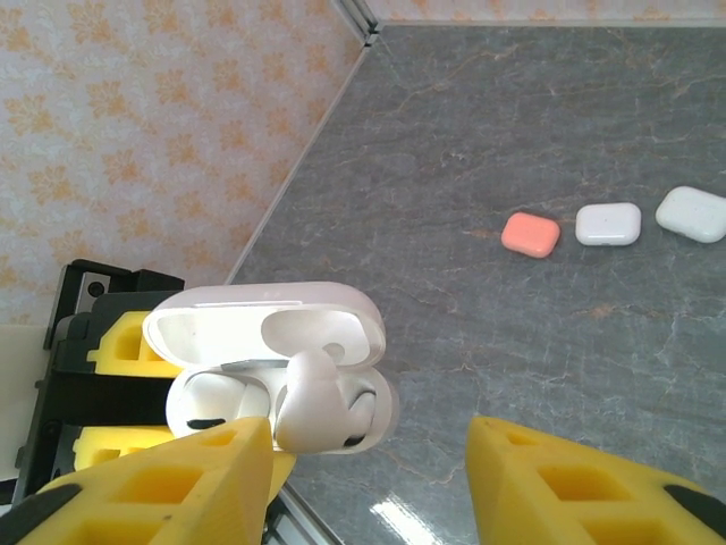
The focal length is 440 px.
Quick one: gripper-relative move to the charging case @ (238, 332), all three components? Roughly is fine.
Relative to the jaws and in their own frame, the charging case @ (238, 332) is 3 cm to the left, 1 cm up and 2 cm forward.
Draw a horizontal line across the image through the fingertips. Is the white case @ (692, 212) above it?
Yes.
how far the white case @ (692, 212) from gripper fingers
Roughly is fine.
Measured at the fingertips, my distance to the white case @ (692, 212) is 45 cm.
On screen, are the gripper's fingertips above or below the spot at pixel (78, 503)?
In the frame, the gripper's fingertips are above the spot at pixel (78, 503).
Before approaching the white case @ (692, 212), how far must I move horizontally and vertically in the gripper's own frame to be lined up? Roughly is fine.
The in-plane displacement from the gripper axis to the white case @ (692, 212) amounts to 30 cm to the right and 6 cm down.
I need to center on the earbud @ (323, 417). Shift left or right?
In the photo, the earbud @ (323, 417) is found to the left of the gripper.
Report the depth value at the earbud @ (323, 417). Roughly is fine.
The earbud @ (323, 417) has a depth from the camera of 10 cm.
